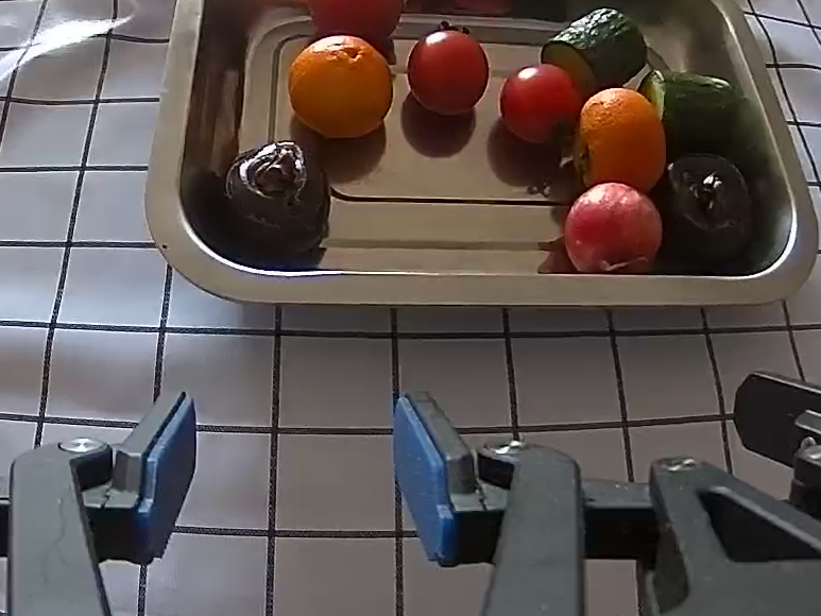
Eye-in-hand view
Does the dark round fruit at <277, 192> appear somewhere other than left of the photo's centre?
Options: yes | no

no

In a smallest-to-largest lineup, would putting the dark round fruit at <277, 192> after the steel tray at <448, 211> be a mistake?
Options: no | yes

yes

